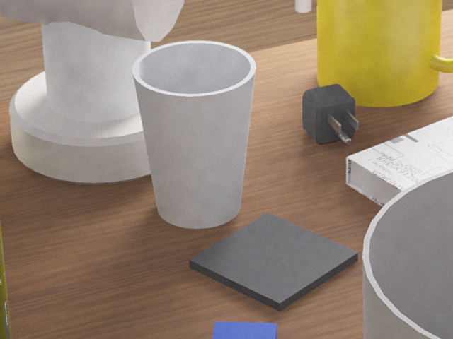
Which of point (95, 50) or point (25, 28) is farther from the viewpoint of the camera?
point (25, 28)

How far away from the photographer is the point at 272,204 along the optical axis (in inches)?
46.31

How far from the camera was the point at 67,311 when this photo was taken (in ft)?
3.531

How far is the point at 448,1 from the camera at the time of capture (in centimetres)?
315.0

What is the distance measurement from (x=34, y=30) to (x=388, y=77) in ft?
6.132

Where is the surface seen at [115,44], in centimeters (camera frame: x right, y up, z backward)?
(-7.1, 8.1, -118.0)

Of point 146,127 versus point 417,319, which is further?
point 146,127

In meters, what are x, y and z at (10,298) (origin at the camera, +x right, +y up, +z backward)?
(-0.128, -0.076, -1.089)

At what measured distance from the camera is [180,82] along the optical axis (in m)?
1.165

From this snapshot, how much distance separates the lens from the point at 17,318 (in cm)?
107.0

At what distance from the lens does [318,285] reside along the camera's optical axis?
3.586 feet

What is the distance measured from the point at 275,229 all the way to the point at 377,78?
18.7 centimetres

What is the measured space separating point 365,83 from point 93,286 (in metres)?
0.285

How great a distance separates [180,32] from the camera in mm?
3069

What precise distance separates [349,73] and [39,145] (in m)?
0.230

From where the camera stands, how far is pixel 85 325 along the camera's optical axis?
1.062 metres

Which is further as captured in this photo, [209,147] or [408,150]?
[408,150]

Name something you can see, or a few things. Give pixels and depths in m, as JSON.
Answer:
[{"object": "plug", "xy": [329, 114], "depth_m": 1.228}, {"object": "cup", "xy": [196, 128], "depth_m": 1.107}]
